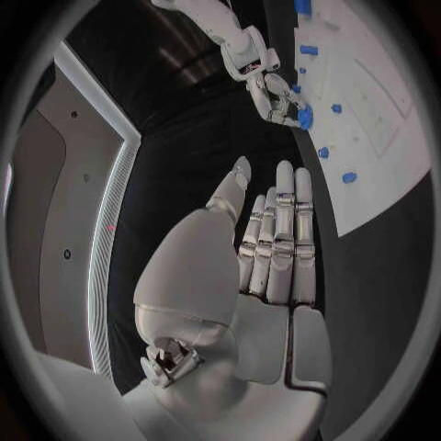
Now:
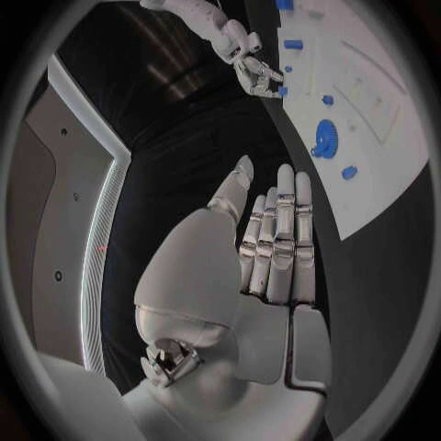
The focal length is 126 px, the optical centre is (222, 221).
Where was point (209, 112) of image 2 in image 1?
[221, 99]
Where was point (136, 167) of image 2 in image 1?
[146, 150]
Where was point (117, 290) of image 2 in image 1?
[125, 269]
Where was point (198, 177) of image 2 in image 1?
[209, 163]
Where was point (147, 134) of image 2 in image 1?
[157, 117]
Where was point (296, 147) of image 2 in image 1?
[304, 145]
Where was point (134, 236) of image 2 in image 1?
[143, 217]
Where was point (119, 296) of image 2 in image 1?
[127, 274]
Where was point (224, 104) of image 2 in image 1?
[236, 91]
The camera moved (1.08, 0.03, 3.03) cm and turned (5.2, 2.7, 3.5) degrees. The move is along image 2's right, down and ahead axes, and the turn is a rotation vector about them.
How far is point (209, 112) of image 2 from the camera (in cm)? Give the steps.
In image 1: (221, 99)
Lens distortion: too large to triangulate
Depth by eye ≈ 109.5 cm
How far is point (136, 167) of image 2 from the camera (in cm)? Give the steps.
In image 1: (146, 150)
Lens distortion: too large to triangulate
Depth by eye ≈ 126.6 cm
